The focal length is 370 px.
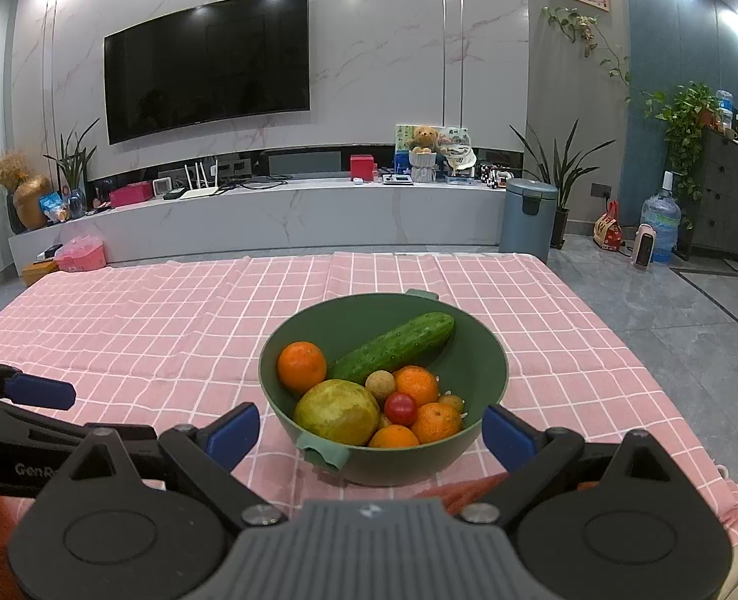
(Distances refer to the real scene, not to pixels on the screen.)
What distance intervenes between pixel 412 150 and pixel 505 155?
0.57 m

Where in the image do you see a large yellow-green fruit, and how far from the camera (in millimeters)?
[337,411], 265 millimeters

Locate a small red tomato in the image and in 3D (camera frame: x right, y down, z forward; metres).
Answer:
(400, 409), at (0.025, 0.085, 0.281)

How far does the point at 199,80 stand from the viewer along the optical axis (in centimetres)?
156.9

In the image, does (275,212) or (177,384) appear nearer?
(177,384)

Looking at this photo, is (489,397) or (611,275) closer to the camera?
(489,397)

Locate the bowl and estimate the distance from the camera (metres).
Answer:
[482, 362], 0.314 metres

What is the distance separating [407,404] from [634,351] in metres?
1.19

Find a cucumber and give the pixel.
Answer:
(393,348)

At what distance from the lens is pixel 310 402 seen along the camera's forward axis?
0.27m

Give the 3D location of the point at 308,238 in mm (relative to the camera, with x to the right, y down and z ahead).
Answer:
(-304, -308, 1846)

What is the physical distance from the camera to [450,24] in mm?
1546

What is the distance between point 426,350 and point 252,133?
188.5 cm

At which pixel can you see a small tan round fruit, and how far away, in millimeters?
(380, 385), 305 millimeters

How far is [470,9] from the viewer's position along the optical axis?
1.50m

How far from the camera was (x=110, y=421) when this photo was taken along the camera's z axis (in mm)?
308

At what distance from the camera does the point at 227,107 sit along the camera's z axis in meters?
1.67

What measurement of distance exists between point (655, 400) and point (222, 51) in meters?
2.13

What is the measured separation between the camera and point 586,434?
0.970 ft

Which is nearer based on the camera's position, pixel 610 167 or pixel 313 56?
pixel 313 56

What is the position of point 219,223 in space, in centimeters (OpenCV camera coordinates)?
(-76.2, -39.5, 178.1)

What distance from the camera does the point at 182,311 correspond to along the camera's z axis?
511 millimetres
